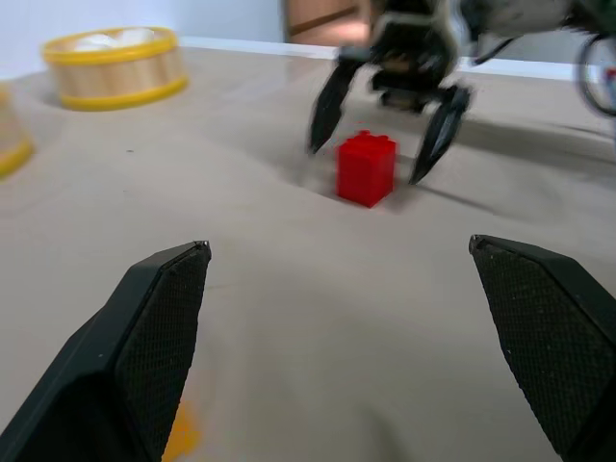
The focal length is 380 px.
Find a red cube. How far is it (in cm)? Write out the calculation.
Pixel: (367, 156)
Edge pixels: (362, 204), (369, 131)
Apparent span = sqrt((369 - 362)**2 + (204 - 131)**2) = 73 px
True span ~ 4.9 cm
Depth = focal length * true span / apparent span = 380 * 4.9 / 73 = 25.5 cm
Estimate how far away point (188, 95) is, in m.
0.491
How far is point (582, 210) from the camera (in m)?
0.243
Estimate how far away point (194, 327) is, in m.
0.089
